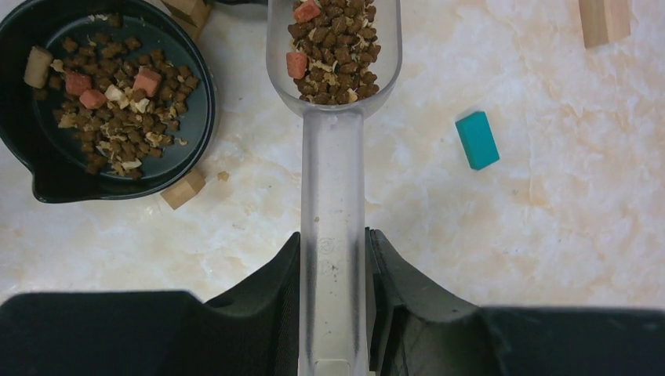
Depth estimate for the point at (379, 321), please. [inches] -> I'd estimate 3.5 inches.
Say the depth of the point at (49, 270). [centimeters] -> Maybe 27.1 centimeters.
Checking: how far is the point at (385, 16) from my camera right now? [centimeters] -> The point at (385, 16) sits about 14.0 centimeters away.
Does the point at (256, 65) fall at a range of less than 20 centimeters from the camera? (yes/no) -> no
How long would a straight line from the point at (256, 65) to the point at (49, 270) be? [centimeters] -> It's about 23.7 centimeters.
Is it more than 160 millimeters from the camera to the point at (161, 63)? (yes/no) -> yes
